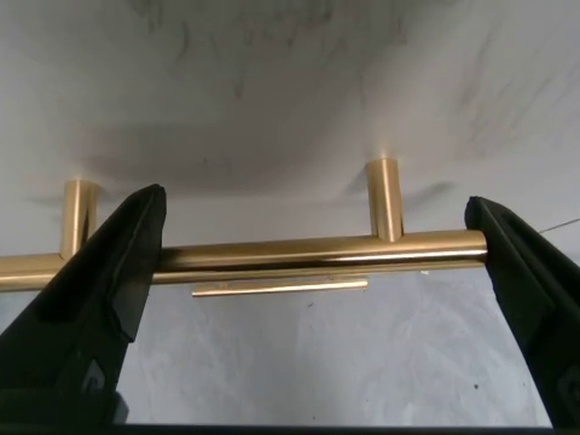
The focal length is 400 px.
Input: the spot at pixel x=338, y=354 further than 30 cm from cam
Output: Yes
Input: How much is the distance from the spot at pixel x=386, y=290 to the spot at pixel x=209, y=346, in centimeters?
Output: I'd say 23.9 cm.
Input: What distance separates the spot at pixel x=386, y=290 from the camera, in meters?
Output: It's 0.516 m away.
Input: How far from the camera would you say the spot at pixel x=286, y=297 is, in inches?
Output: Estimated at 20.5 in.
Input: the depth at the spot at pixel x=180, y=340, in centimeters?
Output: 51.3 cm or so.
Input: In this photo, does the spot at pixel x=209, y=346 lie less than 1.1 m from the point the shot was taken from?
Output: Yes
